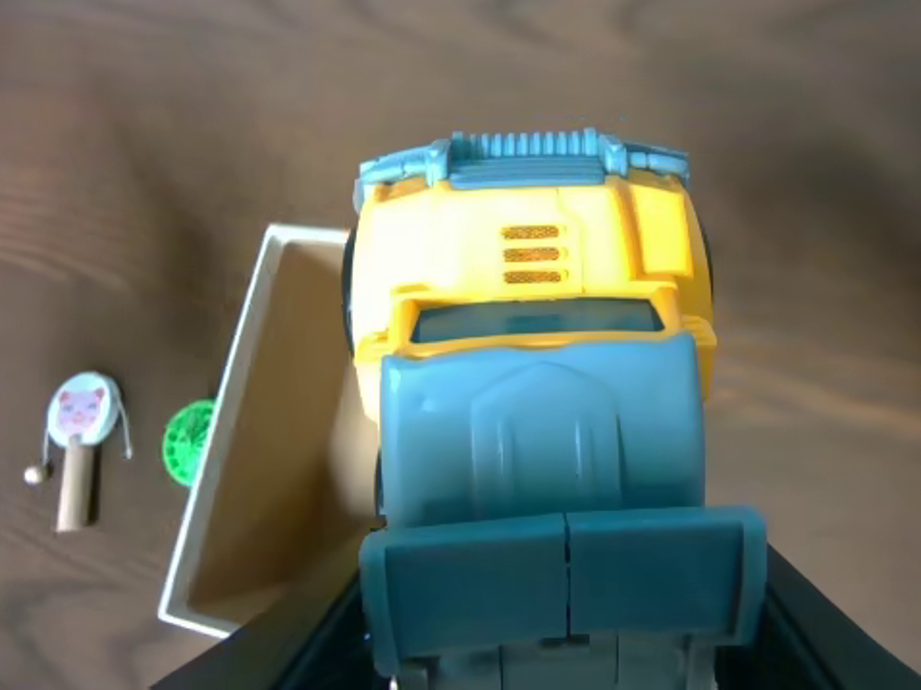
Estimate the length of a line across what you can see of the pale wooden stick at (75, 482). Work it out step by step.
Real size ≈ 5.5 cm
Opposite edges: (71, 530), (80, 442)
Size in the image = sqrt((80 - 71)^2 + (530 - 442)^2) = 88 px
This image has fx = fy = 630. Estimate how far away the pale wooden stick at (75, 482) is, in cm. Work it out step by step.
Distance = focal length * real size / size in the image = 630 * 5.5 / 88 = 39.4 cm
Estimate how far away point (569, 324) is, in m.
0.08
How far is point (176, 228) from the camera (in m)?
0.44
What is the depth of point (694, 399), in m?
0.08
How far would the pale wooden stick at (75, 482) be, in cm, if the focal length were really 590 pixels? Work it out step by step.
Distance = focal length * real size / size in the image = 590 * 5.5 / 88 = 36.9 cm
